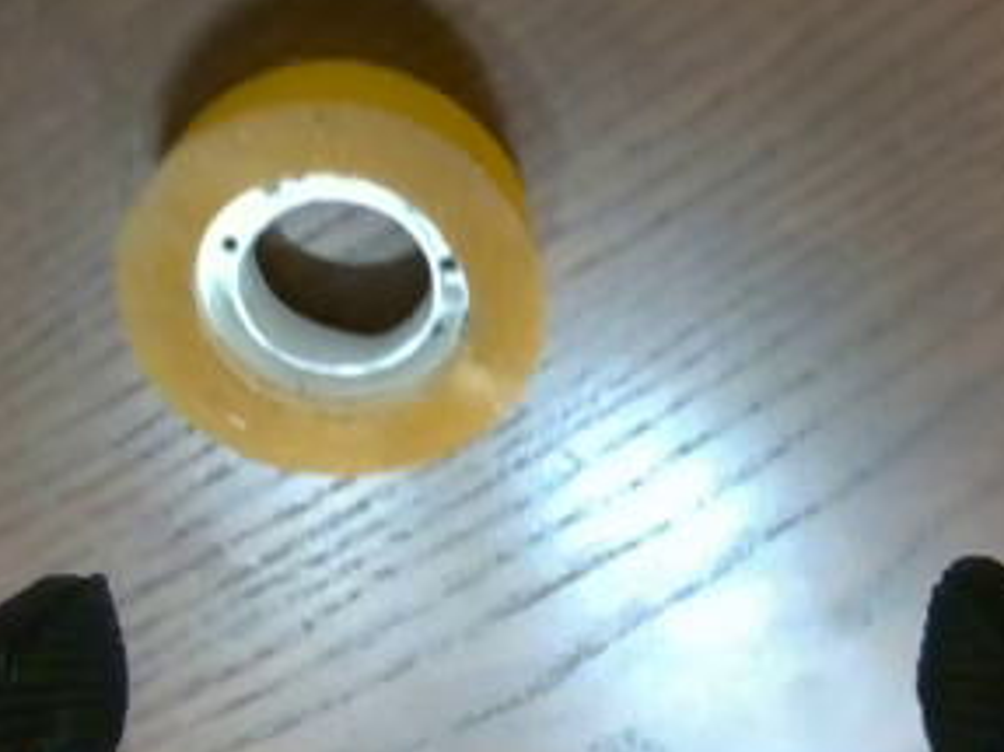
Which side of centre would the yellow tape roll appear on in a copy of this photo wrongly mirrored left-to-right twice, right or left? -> left
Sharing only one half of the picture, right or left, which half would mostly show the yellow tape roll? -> left
